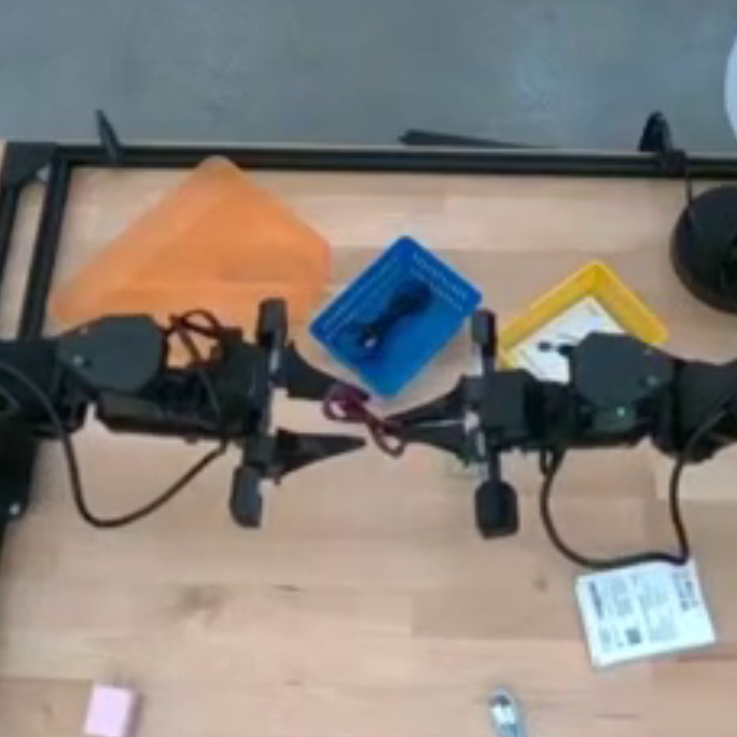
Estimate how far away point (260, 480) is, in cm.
77.1
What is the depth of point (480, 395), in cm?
85.5
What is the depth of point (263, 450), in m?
0.79
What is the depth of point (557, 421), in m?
0.84
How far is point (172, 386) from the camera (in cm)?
80.5
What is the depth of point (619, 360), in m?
0.78
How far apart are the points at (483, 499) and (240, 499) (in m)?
0.19
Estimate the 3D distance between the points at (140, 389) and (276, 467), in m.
0.12
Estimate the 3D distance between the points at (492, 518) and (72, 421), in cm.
33.3
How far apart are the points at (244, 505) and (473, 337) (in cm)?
23.5
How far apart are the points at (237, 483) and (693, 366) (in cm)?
37.4
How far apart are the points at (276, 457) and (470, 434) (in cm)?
16.7
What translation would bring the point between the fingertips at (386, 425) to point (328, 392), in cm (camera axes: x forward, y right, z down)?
-3.0, -4.7, -2.9
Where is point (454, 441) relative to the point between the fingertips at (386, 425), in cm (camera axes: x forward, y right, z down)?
-2.7, 5.6, 1.1
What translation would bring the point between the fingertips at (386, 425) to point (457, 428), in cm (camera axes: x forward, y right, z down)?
-2.8, 5.9, 0.0
